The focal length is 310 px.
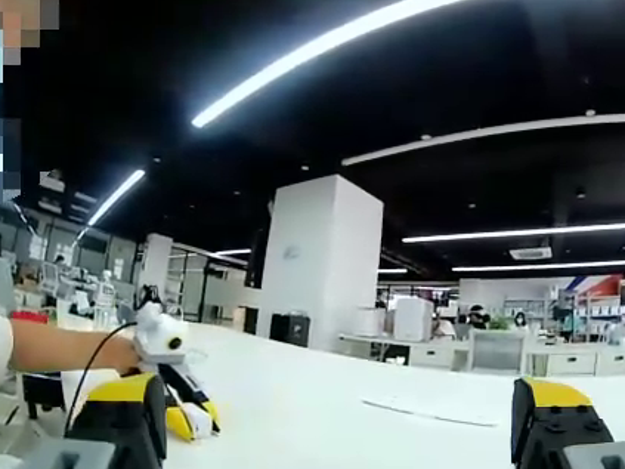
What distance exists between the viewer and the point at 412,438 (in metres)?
0.396

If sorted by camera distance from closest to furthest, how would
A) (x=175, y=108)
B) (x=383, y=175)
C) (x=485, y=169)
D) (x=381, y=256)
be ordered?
(x=175, y=108)
(x=485, y=169)
(x=383, y=175)
(x=381, y=256)

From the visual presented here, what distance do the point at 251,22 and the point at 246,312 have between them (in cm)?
361.9

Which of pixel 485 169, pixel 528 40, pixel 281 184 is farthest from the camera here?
pixel 281 184

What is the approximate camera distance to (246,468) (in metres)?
0.273

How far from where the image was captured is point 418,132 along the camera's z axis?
114.76 inches

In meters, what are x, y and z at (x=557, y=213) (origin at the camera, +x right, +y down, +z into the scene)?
(3.657, -0.359, 3.629)

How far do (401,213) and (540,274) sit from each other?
3.145m

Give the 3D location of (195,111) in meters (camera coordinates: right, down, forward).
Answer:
(-1.255, -1.303, 2.981)

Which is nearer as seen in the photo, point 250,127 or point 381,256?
point 250,127

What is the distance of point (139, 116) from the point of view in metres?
3.056

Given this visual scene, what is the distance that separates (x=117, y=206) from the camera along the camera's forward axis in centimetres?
557.8

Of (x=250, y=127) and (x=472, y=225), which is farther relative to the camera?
(x=472, y=225)

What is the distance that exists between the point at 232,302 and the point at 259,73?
13.136ft

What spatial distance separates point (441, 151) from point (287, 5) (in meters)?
2.247

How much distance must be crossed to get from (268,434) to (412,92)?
2717 mm

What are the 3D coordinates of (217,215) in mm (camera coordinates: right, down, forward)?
(-1726, -357, 5518)

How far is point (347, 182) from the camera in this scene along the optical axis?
3.833m

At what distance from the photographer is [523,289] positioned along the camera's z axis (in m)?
4.859

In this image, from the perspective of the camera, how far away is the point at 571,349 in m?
1.645

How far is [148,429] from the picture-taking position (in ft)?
0.238

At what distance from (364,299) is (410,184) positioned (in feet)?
5.299
